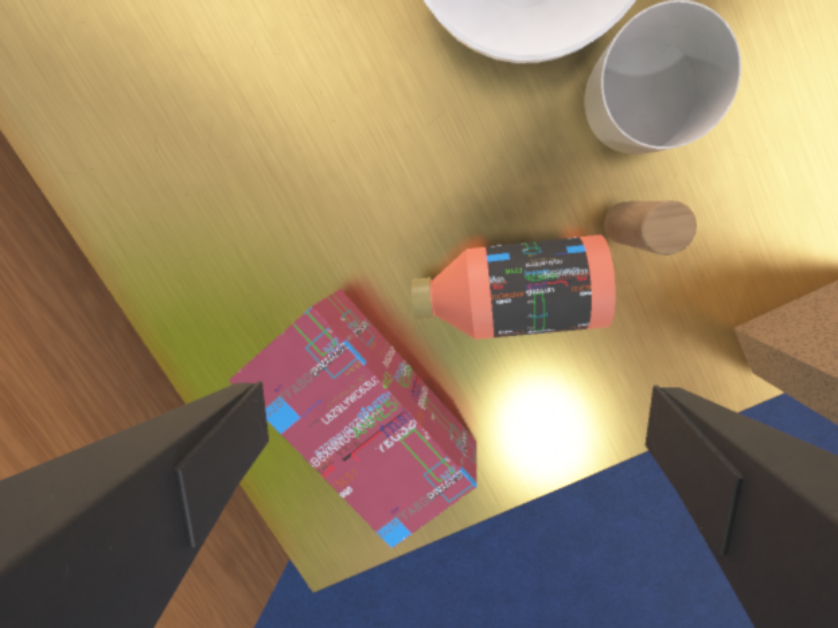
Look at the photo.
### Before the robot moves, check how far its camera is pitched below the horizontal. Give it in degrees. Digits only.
76

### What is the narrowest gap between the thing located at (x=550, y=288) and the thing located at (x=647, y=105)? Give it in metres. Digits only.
0.06

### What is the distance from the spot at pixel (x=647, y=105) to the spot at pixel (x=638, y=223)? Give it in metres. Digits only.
0.11

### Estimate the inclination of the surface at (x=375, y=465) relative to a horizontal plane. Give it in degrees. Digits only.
0

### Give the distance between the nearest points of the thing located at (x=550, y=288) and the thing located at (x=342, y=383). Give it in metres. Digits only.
0.04

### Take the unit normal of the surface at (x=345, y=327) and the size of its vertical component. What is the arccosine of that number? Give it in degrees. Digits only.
90

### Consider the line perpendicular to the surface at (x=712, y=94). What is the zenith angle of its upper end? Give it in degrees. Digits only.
88

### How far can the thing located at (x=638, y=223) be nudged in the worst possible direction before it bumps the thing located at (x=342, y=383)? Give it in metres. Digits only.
0.18

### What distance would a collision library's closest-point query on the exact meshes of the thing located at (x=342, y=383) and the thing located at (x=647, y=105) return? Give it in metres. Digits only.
0.22

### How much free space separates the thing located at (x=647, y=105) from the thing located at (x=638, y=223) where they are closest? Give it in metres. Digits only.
0.03

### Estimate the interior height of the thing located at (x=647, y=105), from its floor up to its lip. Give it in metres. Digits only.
0.05

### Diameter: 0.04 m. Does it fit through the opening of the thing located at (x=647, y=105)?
yes

